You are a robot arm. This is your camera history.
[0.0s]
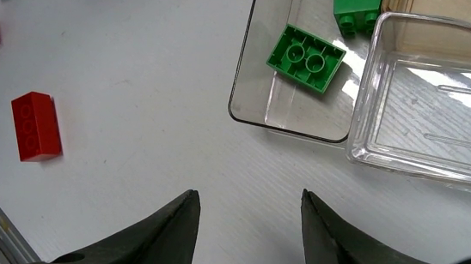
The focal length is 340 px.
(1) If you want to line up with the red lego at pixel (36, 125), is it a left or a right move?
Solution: left
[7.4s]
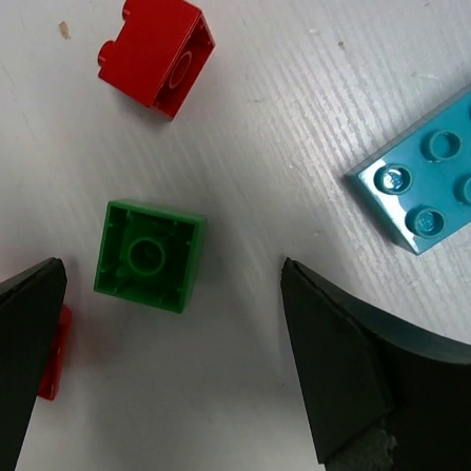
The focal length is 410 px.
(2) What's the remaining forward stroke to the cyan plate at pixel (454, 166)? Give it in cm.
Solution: 0.8 centimetres
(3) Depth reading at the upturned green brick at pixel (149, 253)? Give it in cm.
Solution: 14.4 centimetres
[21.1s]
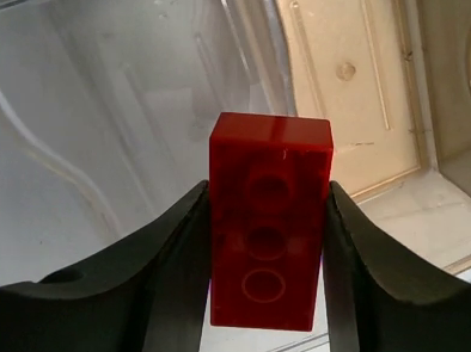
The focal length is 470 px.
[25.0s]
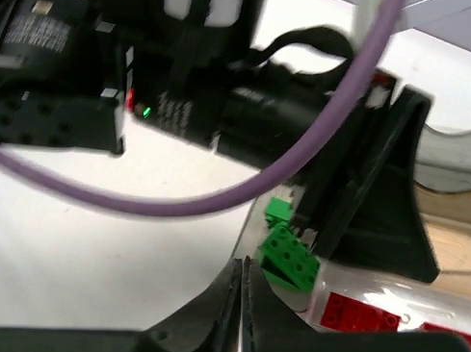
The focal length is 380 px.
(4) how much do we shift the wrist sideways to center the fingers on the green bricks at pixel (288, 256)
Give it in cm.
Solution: 3.2 centimetres right
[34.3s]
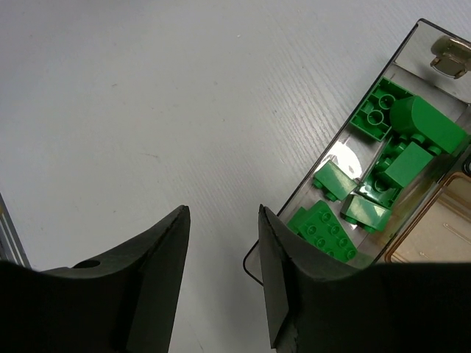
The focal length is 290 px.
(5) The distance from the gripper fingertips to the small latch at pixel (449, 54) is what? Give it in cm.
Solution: 21.4 centimetres
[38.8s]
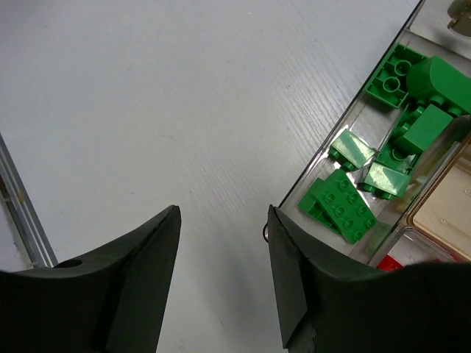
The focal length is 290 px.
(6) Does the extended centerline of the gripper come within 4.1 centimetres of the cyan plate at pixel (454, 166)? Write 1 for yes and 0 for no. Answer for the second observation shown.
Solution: 0
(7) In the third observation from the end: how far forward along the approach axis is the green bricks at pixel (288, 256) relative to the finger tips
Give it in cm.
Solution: 11.7 centimetres
